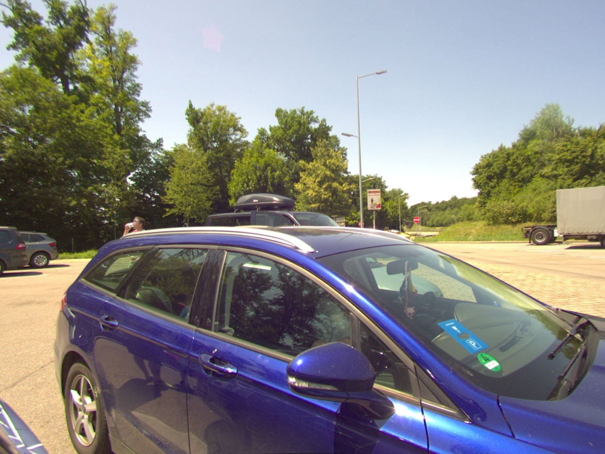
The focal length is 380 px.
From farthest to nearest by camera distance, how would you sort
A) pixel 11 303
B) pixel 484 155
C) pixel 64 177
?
pixel 484 155 → pixel 64 177 → pixel 11 303

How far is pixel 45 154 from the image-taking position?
2737 cm

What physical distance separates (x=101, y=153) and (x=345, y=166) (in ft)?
61.1

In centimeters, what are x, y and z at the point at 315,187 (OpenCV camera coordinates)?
(85, -239, 2376)

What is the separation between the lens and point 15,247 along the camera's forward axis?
13180 millimetres

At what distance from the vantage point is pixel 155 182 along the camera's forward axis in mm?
37148

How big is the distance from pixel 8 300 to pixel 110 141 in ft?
86.0

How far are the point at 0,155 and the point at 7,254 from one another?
18475 mm

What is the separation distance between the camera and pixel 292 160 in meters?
73.3

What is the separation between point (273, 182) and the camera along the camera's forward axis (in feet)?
115

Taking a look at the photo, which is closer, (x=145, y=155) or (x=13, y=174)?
(x=13, y=174)

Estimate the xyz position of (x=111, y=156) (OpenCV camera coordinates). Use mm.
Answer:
(-12798, -4598, 25315)

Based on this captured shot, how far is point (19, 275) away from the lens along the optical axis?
44.2 feet

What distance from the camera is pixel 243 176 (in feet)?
115

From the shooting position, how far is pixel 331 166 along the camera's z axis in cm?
2422

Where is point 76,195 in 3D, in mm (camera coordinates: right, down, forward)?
(-14928, -2008, 25002)

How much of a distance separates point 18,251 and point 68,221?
16519 mm

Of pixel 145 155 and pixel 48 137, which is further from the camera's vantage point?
pixel 145 155

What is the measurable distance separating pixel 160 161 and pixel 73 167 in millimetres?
14389

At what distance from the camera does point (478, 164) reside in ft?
162

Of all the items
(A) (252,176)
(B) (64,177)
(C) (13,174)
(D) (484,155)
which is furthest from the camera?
(D) (484,155)

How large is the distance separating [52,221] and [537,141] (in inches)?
1941

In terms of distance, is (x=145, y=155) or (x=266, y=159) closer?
(x=266, y=159)
